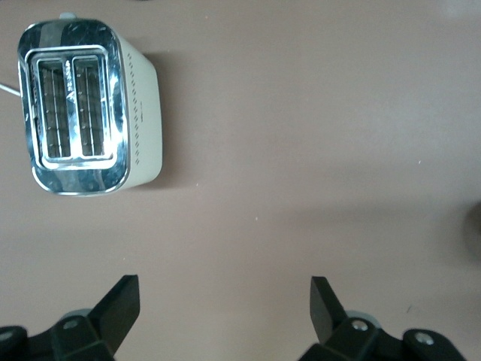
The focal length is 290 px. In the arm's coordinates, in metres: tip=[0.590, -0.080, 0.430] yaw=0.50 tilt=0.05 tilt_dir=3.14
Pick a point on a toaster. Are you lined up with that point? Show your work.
Toaster: at (89, 88)
Spot straight below the gripper: (248, 201)
Error right in the image ≈ -0.229 m
Error up in the image ≈ 0.194 m
Image right, in the arm's axes = (cos(yaw), sin(yaw)) = (cos(0.50), sin(0.50)) = (0.878, 0.479)
Image up, in the arm's axes = (-sin(yaw), cos(yaw)) = (-0.479, 0.878)
Move = error right × image right + error up × image up = -0.229 × (0.878, 0.479) + 0.194 × (-0.479, 0.878) = (-0.294, 0.061) m
New position = tip + move = (0.590, -0.080) + (-0.294, 0.061) = (0.296, -0.019) m
Distance to move = √((-0.294)² + 0.061²) = 0.300 m
Lined up (within 0.02 m)? 0.300 ≥ 0.02, so no
